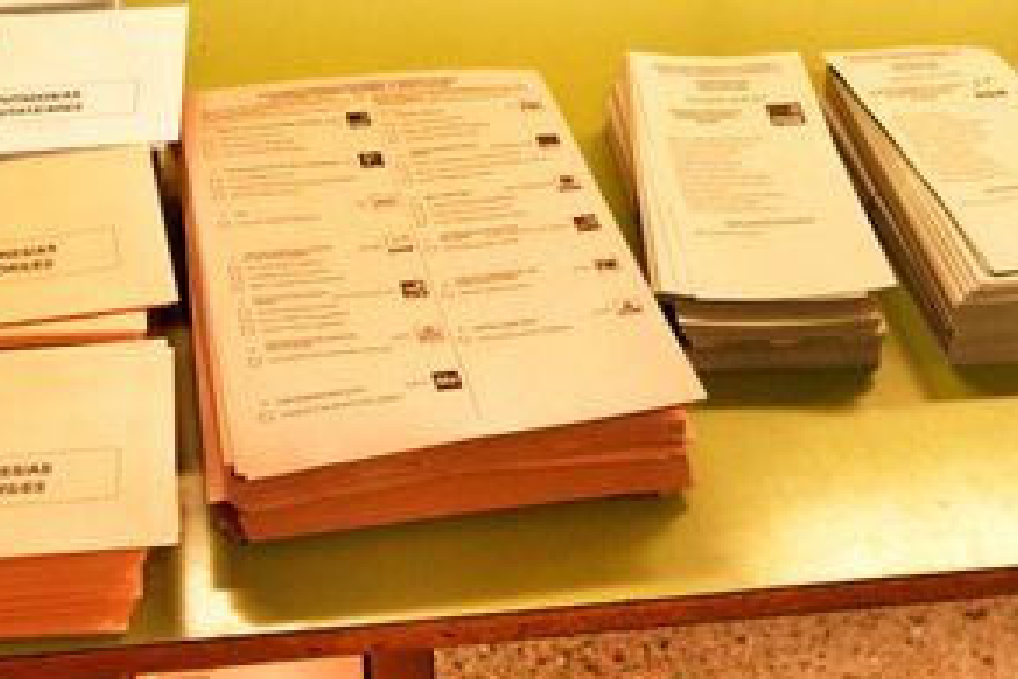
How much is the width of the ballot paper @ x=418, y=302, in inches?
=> 8.7 inches or so.
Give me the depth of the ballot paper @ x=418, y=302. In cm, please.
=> The ballot paper @ x=418, y=302 sits about 103.9 centimetres away.
